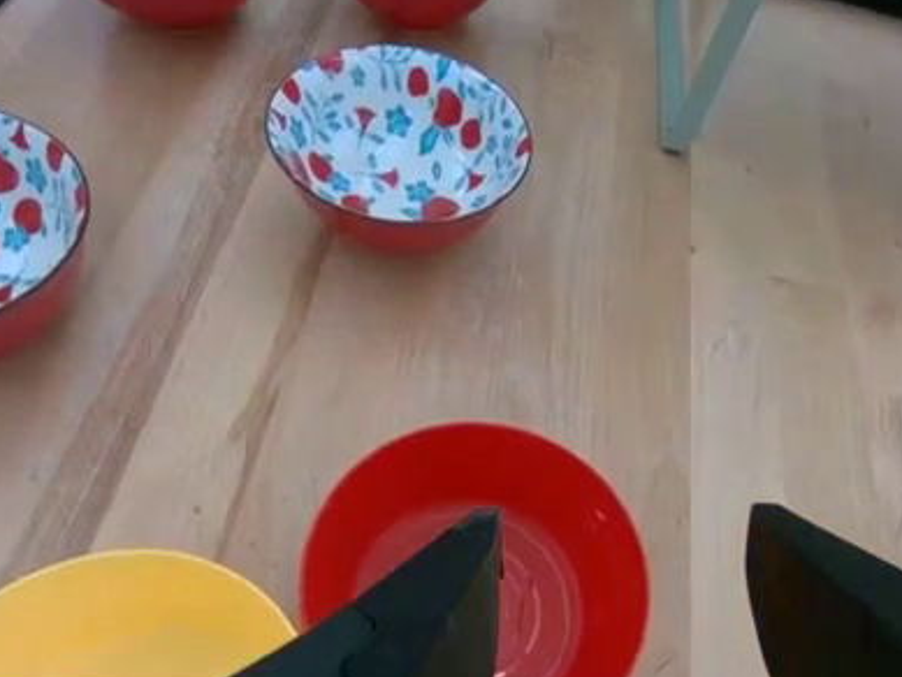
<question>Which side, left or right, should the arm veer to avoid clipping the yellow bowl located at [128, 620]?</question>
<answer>right</answer>
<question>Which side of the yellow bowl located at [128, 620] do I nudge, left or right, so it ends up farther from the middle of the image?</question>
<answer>right</answer>
